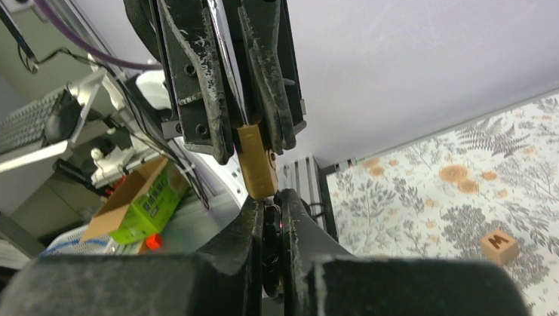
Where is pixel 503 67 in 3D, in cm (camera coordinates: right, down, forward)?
(47.4, -19.2, 68.7)

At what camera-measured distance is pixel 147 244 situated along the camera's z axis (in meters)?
0.794

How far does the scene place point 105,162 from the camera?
129.8 cm

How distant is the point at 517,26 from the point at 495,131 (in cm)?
22.2

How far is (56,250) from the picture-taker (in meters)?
1.146

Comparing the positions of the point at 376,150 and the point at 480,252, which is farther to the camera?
the point at 376,150

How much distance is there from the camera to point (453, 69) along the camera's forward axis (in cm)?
69.1

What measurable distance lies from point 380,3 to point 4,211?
227.4 cm

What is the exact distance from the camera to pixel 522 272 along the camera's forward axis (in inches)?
16.09

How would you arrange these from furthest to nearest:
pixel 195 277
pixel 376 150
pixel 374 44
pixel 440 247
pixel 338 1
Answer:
1. pixel 376 150
2. pixel 374 44
3. pixel 338 1
4. pixel 440 247
5. pixel 195 277

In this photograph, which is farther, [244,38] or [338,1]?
[338,1]

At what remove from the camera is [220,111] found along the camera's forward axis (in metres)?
0.108

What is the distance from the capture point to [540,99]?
0.629m

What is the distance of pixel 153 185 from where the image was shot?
81.6 centimetres

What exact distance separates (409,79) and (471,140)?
0.182 metres

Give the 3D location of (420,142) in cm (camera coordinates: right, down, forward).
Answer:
(29.4, -3.2, 68.2)

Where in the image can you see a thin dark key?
(271, 234)

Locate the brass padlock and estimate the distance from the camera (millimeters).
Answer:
(257, 168), 113 millimeters

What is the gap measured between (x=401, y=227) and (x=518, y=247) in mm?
160
